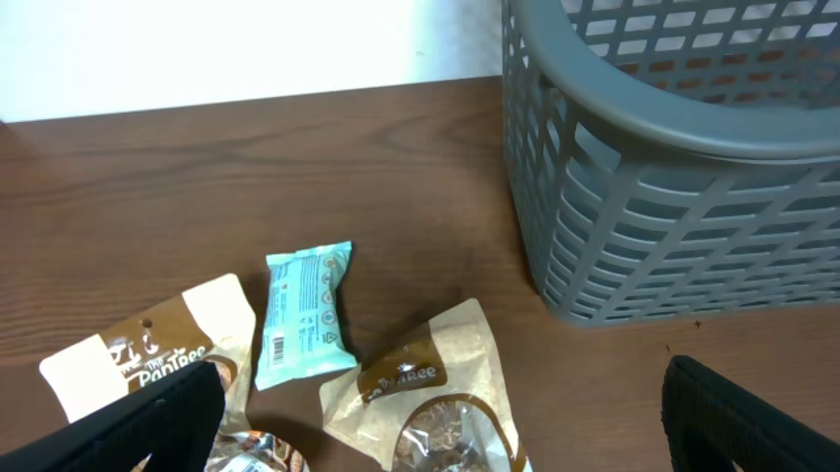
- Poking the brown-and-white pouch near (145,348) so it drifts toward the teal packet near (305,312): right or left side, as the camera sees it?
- left
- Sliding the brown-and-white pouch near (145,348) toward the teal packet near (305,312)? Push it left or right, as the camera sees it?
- right
